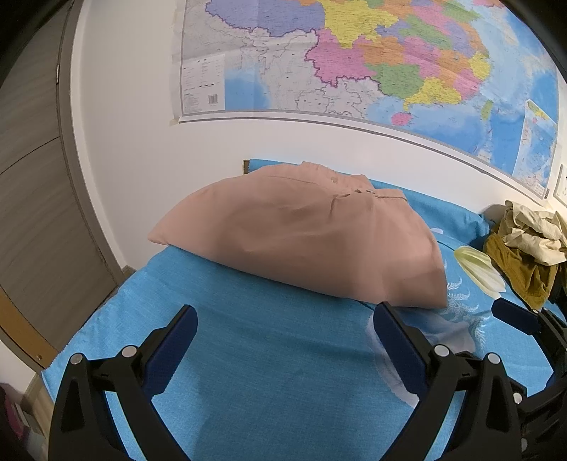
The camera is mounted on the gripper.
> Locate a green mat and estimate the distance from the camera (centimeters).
can't see any green mat
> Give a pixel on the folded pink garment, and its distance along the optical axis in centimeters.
301,241, 24.2 centimeters
